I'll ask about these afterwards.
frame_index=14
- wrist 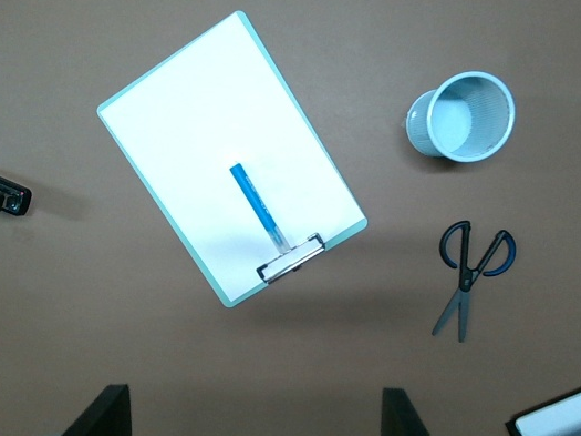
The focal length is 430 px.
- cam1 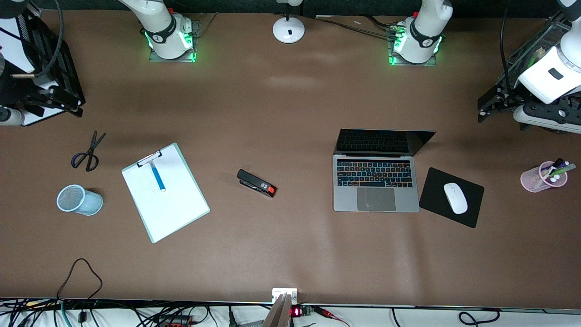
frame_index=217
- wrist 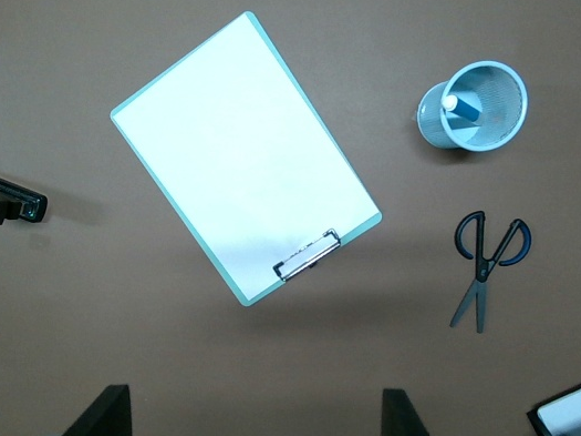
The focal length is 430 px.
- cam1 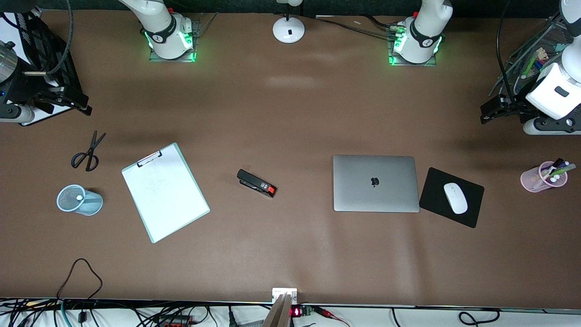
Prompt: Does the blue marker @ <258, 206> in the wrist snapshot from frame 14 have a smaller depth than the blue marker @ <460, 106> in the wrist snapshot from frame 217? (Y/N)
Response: N

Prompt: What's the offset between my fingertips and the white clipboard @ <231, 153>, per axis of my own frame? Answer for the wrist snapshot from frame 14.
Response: 2.2 inches to the left, 5.0 inches up, 15.7 inches forward

